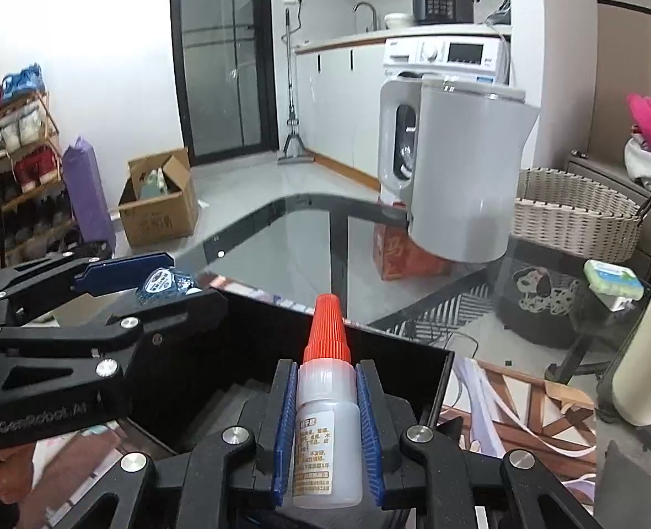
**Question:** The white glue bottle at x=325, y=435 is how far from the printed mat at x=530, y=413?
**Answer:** About 21.1 cm.

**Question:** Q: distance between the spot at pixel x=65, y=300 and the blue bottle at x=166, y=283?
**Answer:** About 6.0 cm.

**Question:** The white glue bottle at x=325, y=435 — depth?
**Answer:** About 8.9 cm.

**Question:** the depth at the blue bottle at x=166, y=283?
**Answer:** About 16.3 cm.

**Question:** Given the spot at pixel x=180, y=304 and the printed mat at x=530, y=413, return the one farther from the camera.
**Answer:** The printed mat at x=530, y=413.

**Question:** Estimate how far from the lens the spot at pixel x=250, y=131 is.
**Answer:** About 238.4 cm.

